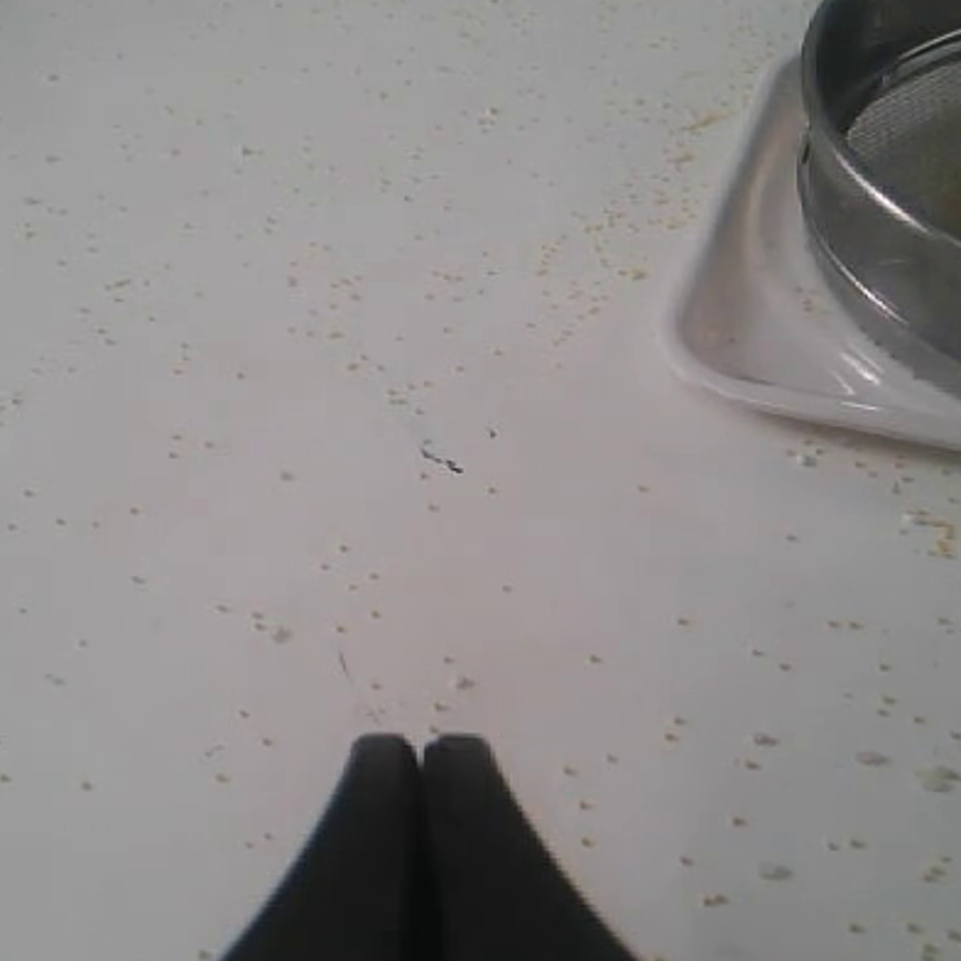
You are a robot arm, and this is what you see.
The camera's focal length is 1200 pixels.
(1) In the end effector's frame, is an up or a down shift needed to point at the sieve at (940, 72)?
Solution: up
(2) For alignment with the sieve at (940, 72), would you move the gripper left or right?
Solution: right
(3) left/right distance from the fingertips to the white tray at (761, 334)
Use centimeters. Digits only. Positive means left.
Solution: -10.1
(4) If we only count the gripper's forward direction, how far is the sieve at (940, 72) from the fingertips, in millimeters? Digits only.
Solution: 324
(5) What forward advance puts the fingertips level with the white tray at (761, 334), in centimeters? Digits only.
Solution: 23.8
